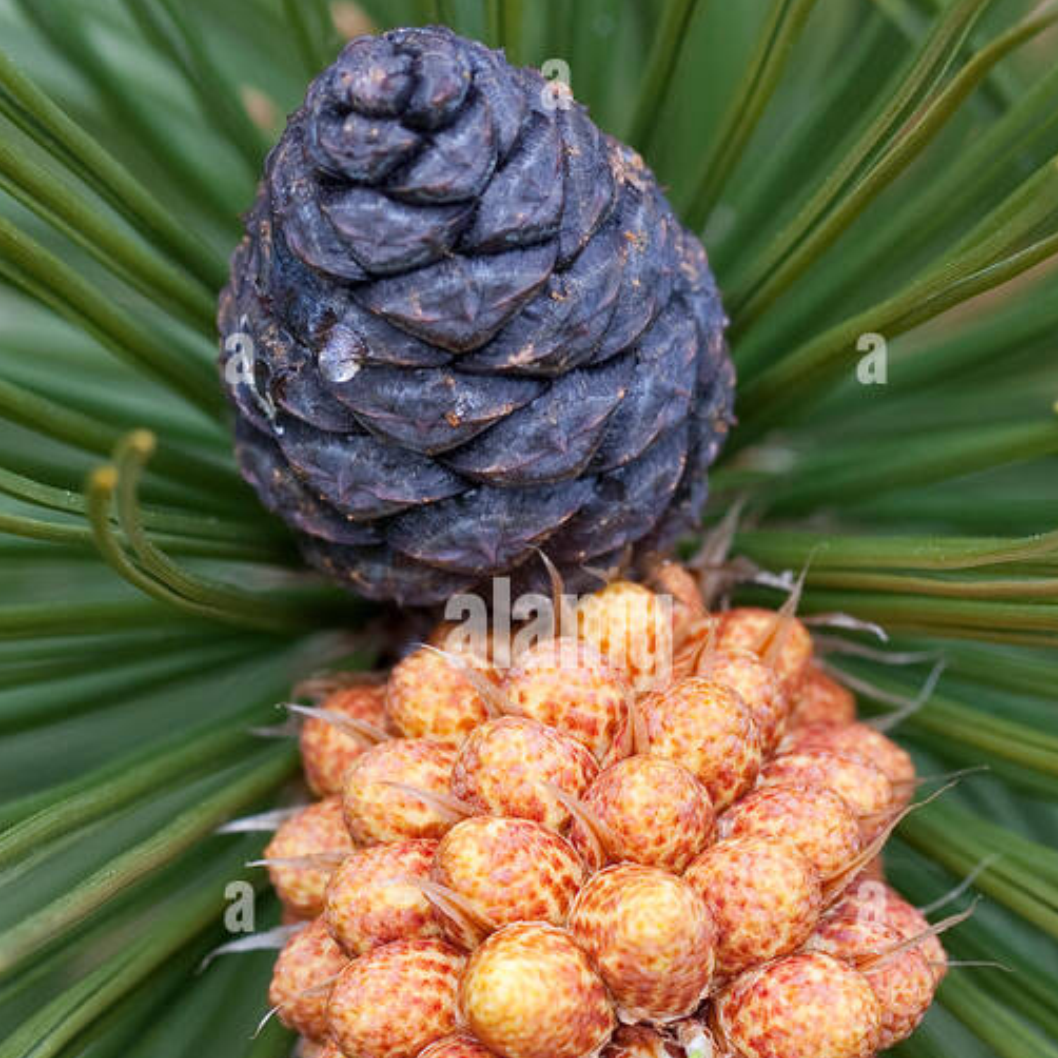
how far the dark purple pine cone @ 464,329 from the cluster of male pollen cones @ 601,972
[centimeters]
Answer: approx. 4.5 cm
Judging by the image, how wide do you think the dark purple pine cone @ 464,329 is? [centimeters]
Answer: approx. 3.5 cm
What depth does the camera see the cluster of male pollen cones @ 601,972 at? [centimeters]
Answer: approx. 18.1 cm
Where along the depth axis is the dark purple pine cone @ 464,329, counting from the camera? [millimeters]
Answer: approx. 185 mm
